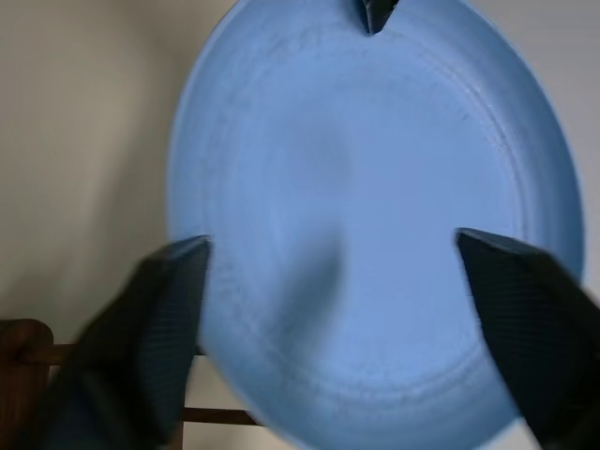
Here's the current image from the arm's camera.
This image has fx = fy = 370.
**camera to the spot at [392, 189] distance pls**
15.5 cm

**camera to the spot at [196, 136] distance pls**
11.2 cm

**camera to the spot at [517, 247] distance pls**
8.2 cm

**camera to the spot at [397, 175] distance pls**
15.9 cm

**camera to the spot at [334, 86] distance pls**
15.0 cm

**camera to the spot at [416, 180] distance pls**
16.6 cm

